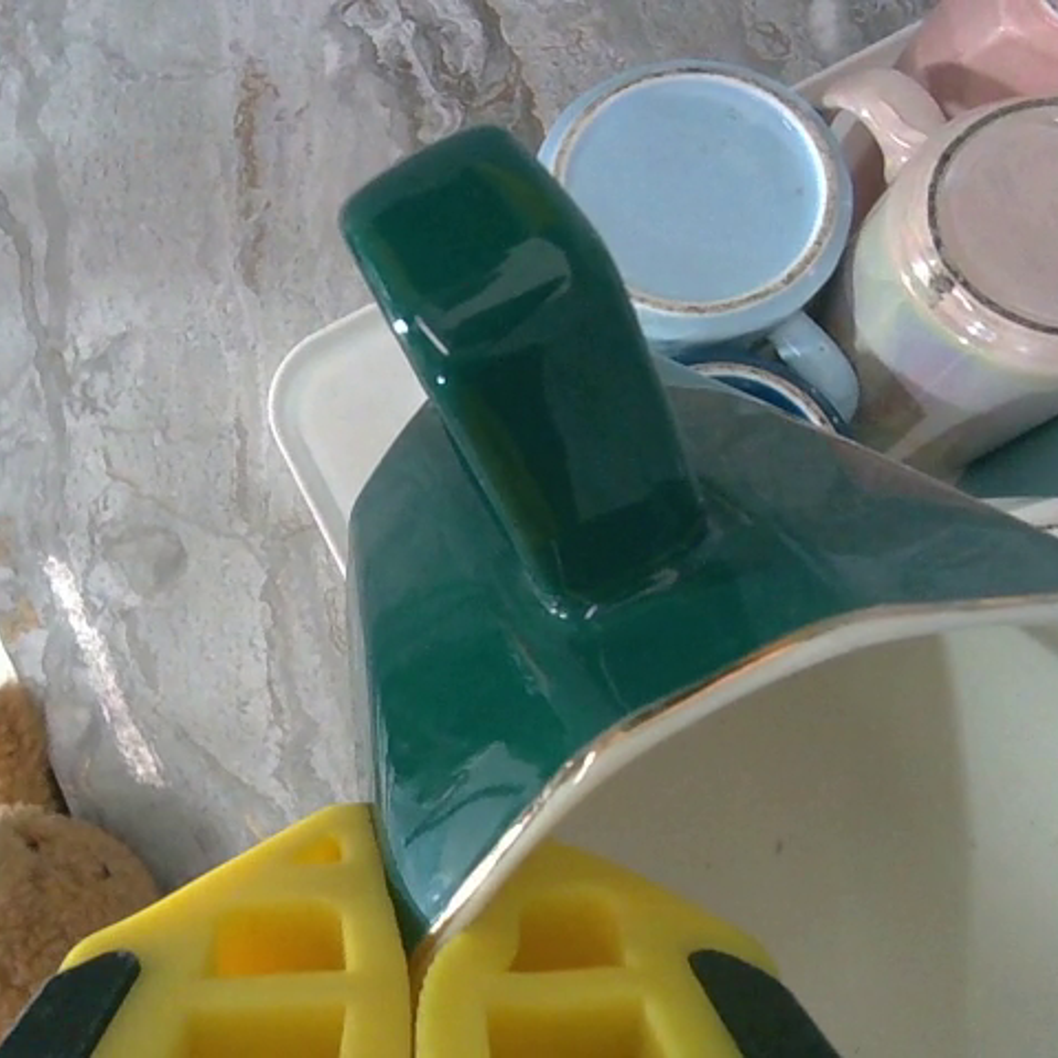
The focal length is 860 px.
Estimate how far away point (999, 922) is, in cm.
10.3
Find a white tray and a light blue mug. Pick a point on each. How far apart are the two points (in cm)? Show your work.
White tray: pixel (347, 391), depth ≈ 36.4 cm
Light blue mug: pixel (710, 177), depth ≈ 27.8 cm
Gap across the image ≈ 13.6 cm
Depth gap = 36.4 - 27.8 = 8.6 cm
Total distance = √(gap across the image² + depth gap²) = √(13.6² + 8.6²) = 16.1 cm
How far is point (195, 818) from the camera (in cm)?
33.5
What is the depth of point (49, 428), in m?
0.380
